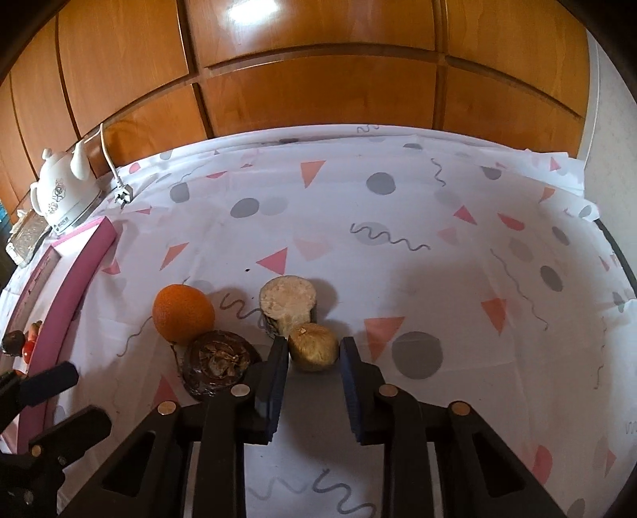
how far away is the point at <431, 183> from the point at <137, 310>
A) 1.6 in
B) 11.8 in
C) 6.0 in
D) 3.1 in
B) 11.8 in
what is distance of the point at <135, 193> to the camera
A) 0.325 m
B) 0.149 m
A) 0.325 m
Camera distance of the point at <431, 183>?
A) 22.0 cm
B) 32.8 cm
A) 22.0 cm
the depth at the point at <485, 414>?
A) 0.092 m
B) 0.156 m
A) 0.092 m
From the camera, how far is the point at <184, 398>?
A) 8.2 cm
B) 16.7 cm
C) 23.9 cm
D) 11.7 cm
D) 11.7 cm
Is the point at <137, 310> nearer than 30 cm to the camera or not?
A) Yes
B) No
A) Yes
